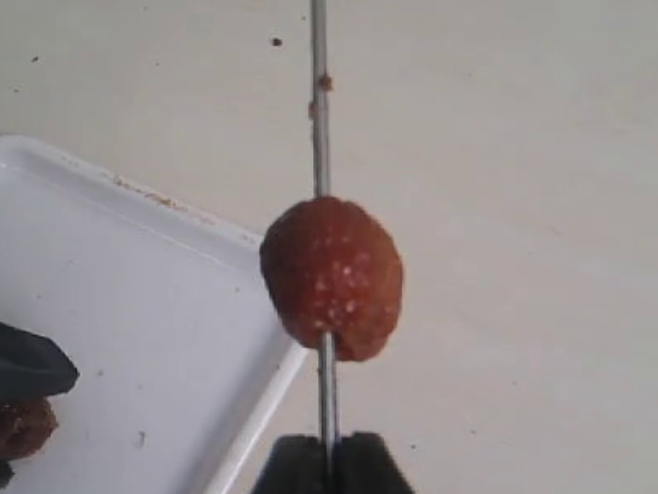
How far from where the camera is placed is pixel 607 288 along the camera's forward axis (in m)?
0.284

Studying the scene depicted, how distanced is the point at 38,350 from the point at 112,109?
0.139m

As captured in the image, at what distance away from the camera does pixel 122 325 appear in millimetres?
315

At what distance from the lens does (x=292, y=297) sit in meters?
0.108

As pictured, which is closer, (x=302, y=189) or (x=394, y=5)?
(x=302, y=189)

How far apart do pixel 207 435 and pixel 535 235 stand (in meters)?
0.140

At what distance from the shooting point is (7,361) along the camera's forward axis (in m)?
0.252

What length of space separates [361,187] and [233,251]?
5.7 cm

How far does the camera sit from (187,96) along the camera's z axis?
14.51 inches

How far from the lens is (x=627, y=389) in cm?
26.5

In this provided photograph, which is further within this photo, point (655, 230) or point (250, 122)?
point (250, 122)

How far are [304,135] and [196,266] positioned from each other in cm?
7.3

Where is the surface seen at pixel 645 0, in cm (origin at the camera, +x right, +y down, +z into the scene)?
(13.0, -10.1, 33.9)

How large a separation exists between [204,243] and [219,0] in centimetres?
13.6

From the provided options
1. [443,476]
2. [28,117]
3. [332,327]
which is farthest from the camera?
[28,117]

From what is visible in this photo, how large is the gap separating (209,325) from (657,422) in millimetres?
160

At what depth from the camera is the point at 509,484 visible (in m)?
0.259

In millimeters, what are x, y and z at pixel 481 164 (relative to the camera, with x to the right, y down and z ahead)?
(60, -32, 318)

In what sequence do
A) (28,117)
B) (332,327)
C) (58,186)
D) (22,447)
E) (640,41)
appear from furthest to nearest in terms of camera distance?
(28,117)
(58,186)
(640,41)
(22,447)
(332,327)

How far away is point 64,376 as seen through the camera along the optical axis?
28.4 centimetres

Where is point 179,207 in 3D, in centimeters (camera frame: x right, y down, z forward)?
(-6.1, -1.6, 33.1)

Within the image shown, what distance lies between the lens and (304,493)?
0.097m

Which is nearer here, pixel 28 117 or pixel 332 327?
pixel 332 327
